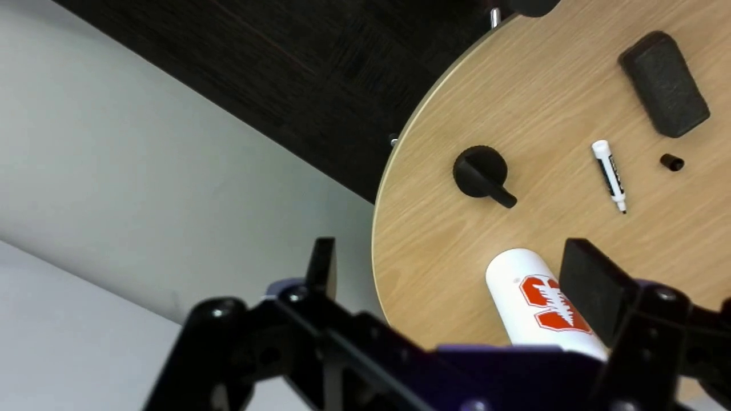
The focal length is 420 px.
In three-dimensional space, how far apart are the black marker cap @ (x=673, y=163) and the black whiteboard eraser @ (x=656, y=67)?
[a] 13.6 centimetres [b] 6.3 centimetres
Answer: a
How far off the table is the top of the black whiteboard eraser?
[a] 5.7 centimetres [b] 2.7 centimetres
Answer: b
